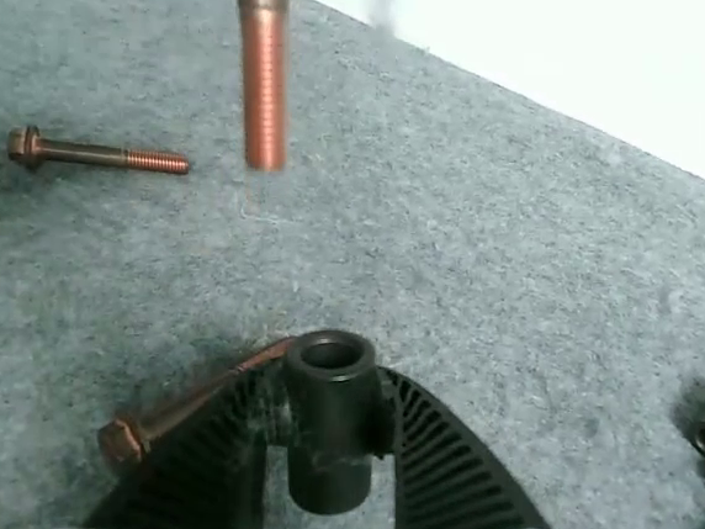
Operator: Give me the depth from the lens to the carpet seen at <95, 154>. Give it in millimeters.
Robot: 257 millimetres
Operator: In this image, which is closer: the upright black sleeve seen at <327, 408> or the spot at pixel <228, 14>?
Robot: the upright black sleeve seen at <327, 408>
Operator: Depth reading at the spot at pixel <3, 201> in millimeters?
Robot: 235 millimetres
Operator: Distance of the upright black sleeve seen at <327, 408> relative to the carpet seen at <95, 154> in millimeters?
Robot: 206 millimetres
